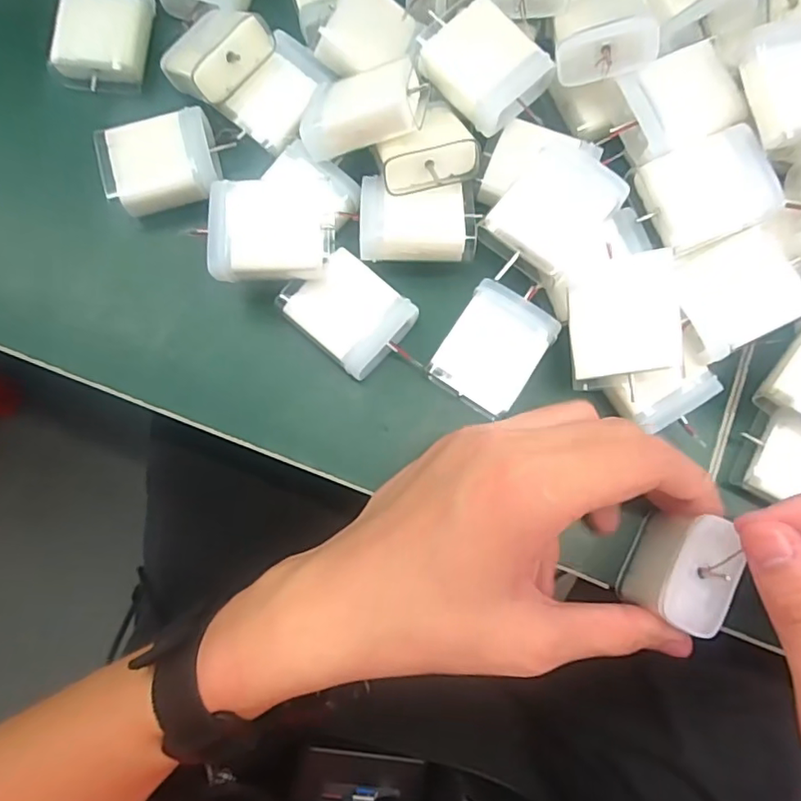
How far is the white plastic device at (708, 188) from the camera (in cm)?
24.1
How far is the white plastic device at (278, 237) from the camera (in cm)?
24.5
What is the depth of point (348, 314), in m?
0.248
